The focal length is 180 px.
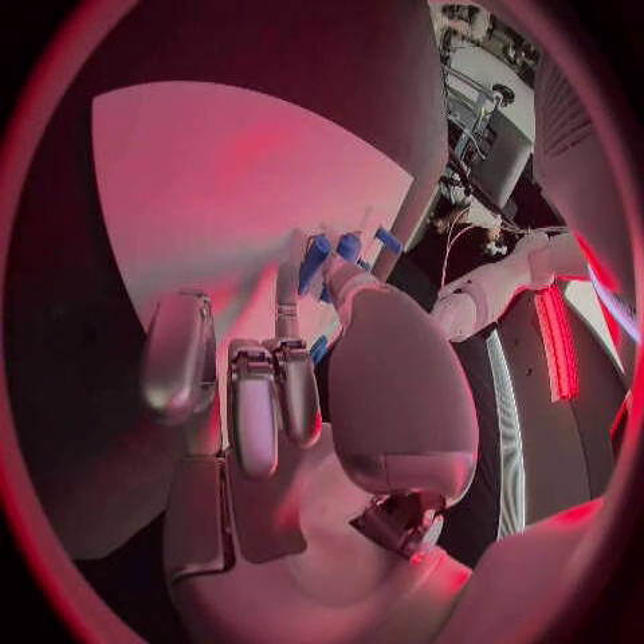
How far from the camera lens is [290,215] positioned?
11.6 centimetres

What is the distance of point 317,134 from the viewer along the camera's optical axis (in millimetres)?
89

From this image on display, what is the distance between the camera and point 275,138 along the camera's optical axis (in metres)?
0.073

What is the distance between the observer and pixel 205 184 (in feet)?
0.204

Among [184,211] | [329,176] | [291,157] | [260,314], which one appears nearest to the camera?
[184,211]

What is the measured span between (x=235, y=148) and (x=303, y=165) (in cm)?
4.8

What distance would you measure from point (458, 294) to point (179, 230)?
0.475 m

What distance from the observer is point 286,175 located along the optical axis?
0.305ft

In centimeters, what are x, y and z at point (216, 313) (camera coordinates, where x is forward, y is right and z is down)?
(11.0, -6.8, -0.4)

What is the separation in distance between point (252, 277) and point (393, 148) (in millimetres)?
195

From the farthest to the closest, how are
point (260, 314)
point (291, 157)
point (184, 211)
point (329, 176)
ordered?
point (260, 314) → point (329, 176) → point (291, 157) → point (184, 211)

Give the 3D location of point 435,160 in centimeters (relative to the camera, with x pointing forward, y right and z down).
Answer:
(33.0, 29.6, -32.3)

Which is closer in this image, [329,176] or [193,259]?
[193,259]

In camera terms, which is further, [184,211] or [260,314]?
[260,314]

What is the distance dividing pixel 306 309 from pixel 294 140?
161 mm

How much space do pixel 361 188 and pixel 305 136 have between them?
96mm

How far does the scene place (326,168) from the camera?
11.3 centimetres

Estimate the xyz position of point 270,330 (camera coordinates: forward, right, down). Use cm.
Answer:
(18.2, -4.9, 0.8)

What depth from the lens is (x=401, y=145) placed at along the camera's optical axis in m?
0.172

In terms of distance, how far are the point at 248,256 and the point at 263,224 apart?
0.062 feet

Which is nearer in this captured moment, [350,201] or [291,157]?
[291,157]

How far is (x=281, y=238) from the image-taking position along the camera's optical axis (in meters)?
0.122

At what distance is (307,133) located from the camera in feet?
0.277
